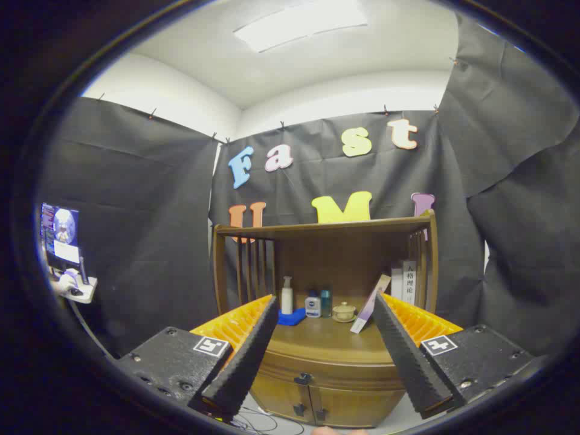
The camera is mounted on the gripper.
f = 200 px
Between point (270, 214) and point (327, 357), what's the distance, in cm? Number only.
98.0
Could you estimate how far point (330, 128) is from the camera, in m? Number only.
1.204
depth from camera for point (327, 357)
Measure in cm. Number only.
35.7
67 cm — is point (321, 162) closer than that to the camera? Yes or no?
No
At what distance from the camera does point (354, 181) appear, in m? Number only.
1.045
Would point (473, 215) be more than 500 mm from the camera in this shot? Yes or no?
Yes
